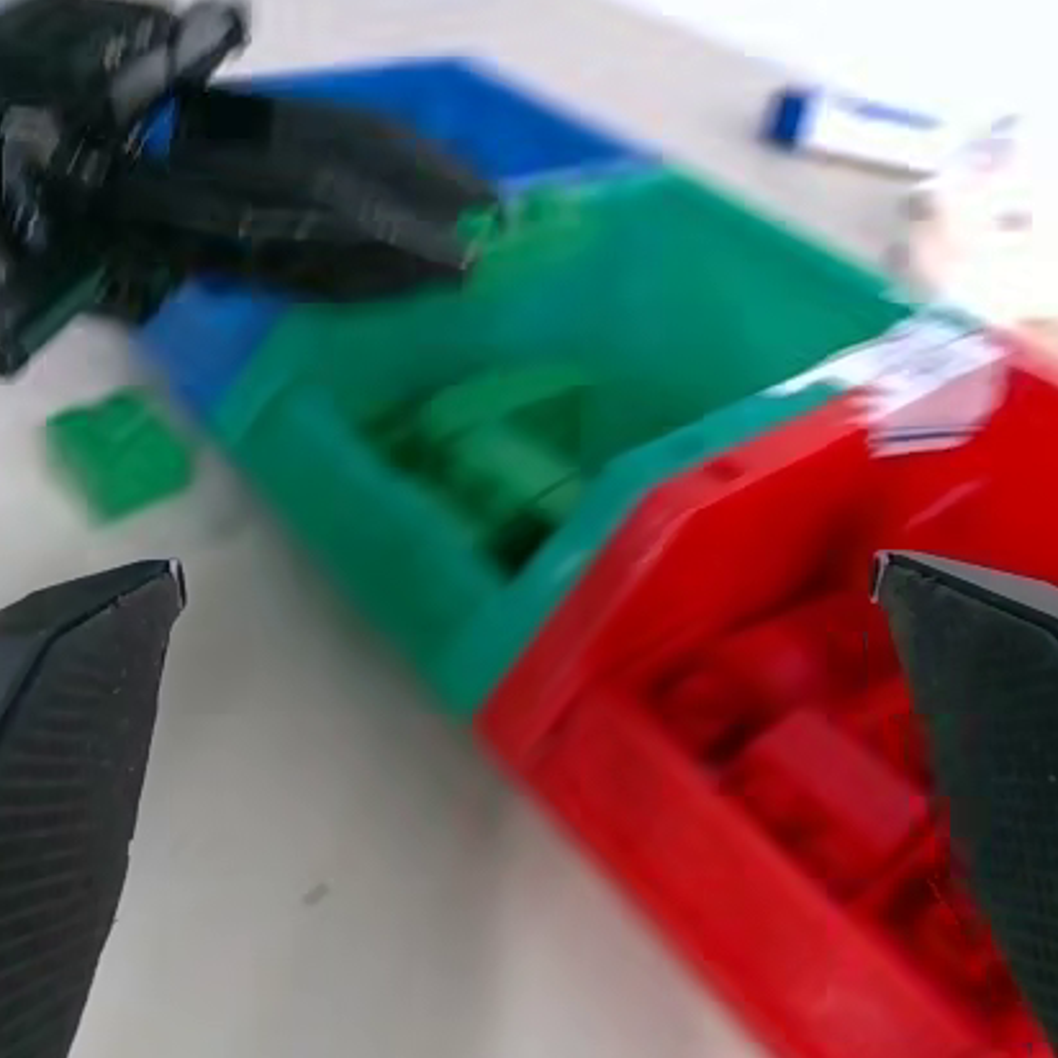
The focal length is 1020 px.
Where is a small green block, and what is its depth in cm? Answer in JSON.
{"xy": [114, 445], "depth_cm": 28.8}
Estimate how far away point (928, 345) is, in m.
0.271
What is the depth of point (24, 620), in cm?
7.7
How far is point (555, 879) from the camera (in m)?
0.222
